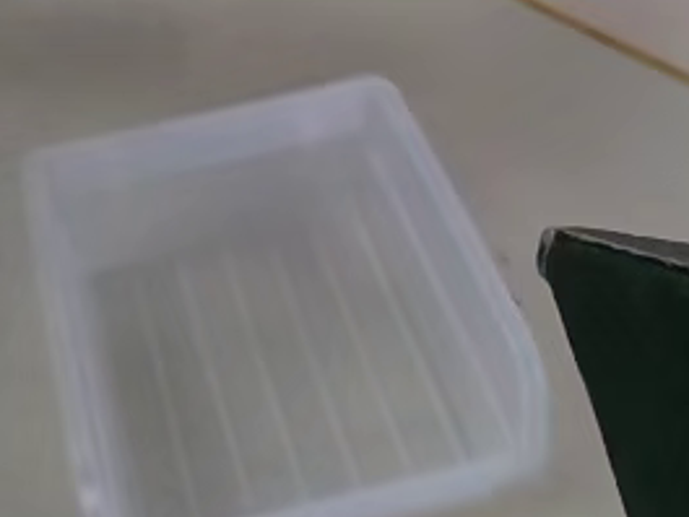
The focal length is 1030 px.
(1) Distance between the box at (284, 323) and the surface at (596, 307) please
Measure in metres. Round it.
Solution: 0.19 metres
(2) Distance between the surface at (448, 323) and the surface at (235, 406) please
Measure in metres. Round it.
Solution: 0.06 metres
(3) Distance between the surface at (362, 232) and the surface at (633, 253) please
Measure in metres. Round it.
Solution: 0.21 metres
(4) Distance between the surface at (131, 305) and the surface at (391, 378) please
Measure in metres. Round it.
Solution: 0.07 metres
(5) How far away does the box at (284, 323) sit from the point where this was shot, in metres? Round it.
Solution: 0.28 metres
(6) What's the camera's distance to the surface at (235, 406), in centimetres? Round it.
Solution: 27 centimetres
